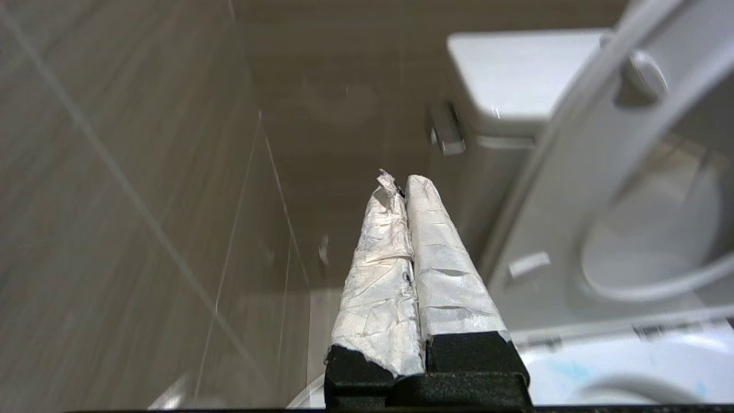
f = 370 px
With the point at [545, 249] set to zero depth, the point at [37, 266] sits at -20.9 cm.
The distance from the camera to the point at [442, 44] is 54.3 cm.
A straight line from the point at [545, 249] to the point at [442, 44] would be 32.9 cm long.
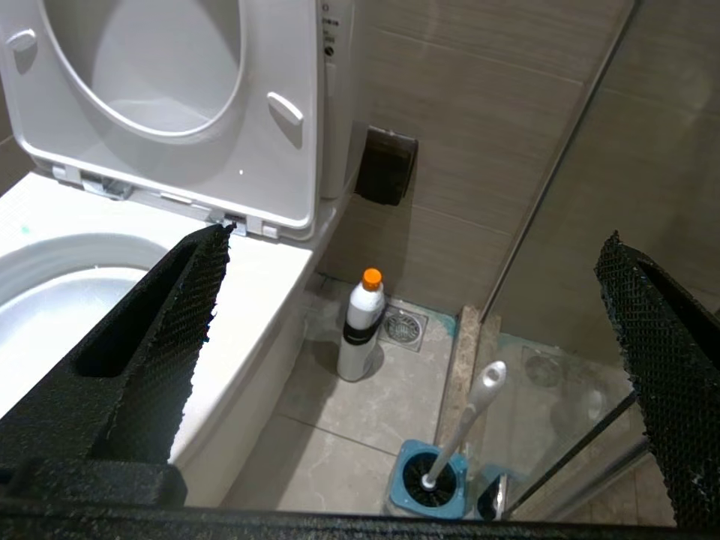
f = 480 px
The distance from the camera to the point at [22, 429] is 6.6 cm.
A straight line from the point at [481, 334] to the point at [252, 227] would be 60.5 cm long.
